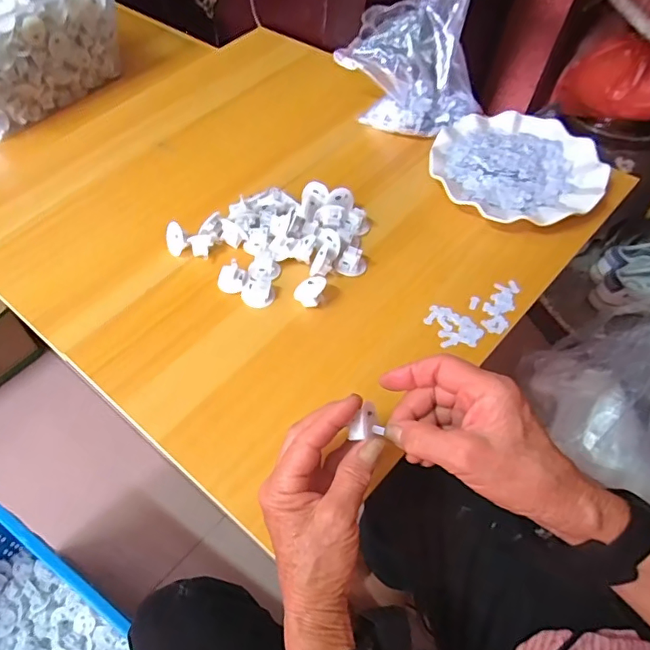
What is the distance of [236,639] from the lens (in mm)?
397

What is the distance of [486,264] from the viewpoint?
1.786 feet

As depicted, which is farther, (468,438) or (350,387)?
(350,387)

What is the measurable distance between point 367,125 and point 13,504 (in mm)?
906

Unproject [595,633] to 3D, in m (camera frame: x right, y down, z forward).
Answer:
(0.222, 0.261, 0.408)

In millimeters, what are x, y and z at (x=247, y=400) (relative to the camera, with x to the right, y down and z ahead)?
(-71, 69, 422)

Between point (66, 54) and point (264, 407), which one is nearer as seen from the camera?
point (264, 407)

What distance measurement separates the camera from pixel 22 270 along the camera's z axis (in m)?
0.496

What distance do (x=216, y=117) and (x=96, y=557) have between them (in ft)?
2.505

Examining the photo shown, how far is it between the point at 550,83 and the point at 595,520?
3.748 ft

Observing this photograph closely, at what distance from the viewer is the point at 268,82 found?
2.379 feet

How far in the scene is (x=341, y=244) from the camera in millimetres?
520

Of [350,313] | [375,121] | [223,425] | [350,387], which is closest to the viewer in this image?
[223,425]

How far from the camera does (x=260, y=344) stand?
461 mm

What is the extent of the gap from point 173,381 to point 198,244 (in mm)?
161

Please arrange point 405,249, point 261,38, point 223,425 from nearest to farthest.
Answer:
1. point 223,425
2. point 405,249
3. point 261,38

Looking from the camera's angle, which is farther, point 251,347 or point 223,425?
point 251,347

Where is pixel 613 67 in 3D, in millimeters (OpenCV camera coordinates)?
(494, -438, 1022)

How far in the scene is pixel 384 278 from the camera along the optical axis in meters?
0.523

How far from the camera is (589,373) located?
3.209 feet

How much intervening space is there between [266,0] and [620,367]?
2.906ft

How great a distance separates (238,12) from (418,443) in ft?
2.812

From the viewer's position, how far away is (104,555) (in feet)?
2.623
